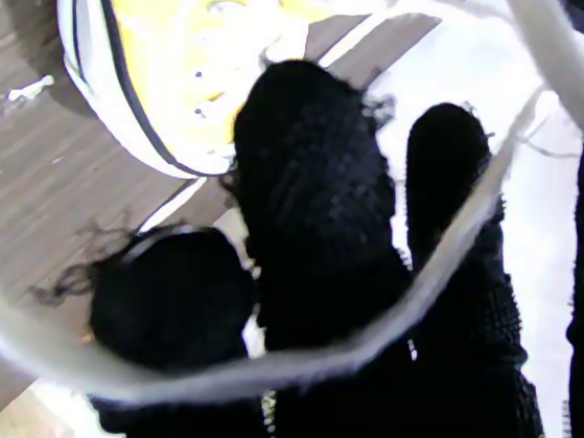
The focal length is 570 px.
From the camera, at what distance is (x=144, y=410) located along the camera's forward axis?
0.09 m

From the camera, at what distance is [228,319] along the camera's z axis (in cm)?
8.8

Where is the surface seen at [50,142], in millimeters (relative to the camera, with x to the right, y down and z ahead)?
(-88, -30, 242)

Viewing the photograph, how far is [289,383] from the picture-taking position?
0.301 ft

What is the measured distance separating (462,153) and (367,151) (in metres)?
0.04

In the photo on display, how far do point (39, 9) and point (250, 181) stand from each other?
0.12m

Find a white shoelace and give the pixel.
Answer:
(535, 25)

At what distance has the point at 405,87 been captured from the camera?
52.6cm

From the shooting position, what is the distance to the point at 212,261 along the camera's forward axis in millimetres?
88

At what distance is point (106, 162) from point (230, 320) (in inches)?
8.68

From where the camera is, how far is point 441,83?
20.56 inches

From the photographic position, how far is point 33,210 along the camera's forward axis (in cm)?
28.0

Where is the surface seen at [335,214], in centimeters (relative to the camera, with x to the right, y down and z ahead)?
(0.7, -0.1, 8.6)

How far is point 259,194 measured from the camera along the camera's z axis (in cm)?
8.7
